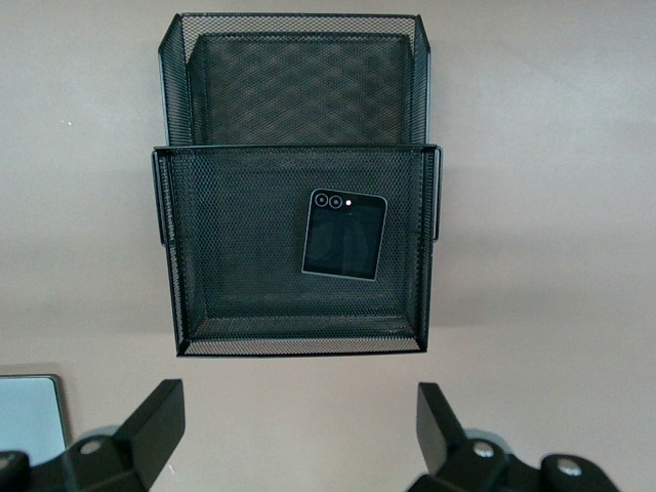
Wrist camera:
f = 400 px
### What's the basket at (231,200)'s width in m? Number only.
0.251

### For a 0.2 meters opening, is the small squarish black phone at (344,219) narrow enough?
Yes.

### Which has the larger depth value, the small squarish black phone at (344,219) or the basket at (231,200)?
basket

